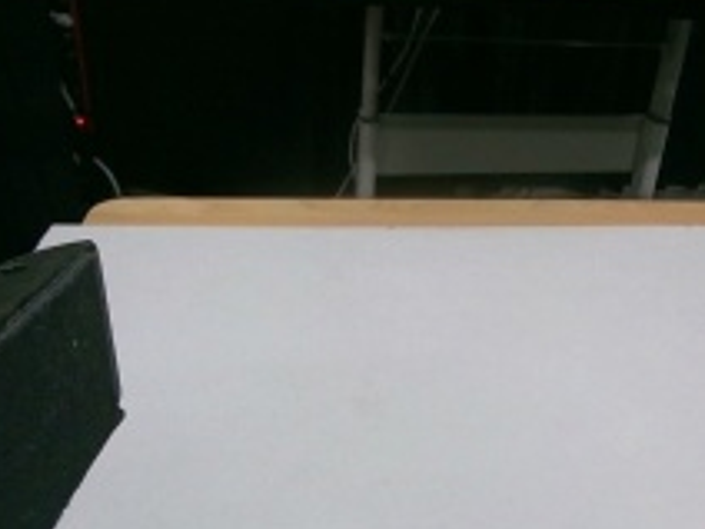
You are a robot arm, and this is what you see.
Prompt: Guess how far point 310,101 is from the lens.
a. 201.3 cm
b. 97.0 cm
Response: a

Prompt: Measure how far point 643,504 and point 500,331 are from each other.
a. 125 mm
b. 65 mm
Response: a

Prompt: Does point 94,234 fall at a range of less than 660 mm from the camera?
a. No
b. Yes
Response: b

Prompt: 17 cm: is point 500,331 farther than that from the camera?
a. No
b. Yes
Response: b

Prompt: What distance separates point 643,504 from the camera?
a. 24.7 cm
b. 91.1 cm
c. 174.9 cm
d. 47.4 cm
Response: a

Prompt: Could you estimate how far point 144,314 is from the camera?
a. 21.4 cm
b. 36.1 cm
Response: b

